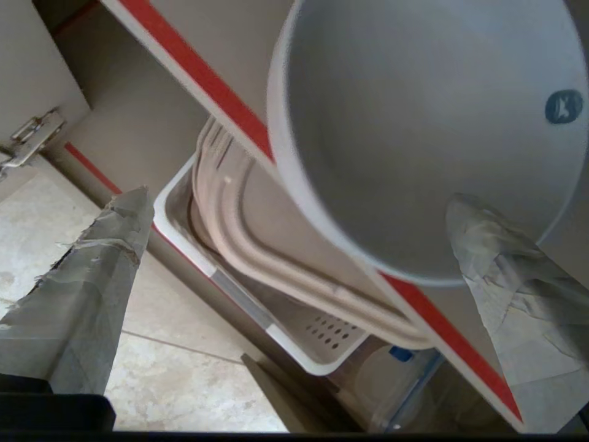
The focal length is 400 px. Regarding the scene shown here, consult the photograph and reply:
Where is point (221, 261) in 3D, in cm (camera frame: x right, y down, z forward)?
(-7.3, 4.0, 38.9)

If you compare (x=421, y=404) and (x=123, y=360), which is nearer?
(x=421, y=404)

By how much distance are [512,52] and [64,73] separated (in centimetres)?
37.7

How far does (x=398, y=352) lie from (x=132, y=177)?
0.406 metres

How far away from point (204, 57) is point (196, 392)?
1.997 feet

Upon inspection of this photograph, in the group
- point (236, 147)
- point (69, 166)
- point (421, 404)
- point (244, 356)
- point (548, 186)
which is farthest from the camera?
point (244, 356)

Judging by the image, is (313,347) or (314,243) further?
(313,347)

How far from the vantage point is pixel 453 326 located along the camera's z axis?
208 millimetres

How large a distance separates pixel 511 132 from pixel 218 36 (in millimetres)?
121

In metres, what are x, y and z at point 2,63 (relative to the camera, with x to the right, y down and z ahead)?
(-0.213, -0.115, 0.274)

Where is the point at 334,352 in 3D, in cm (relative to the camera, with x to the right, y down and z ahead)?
(4.2, 14.2, 43.2)

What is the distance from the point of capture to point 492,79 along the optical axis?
0.158 m

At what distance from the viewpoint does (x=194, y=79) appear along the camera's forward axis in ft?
0.527

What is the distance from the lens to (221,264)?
390 mm

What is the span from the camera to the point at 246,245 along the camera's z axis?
0.268 m

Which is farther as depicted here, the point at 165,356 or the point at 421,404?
the point at 165,356

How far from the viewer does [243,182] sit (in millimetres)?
264

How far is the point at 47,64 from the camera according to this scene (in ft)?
1.079

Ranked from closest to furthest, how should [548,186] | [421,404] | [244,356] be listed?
[548,186] → [421,404] → [244,356]

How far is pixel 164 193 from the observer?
36.0 cm

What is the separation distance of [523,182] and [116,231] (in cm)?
14.3

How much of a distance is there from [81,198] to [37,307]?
46.0cm

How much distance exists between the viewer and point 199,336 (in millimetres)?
643
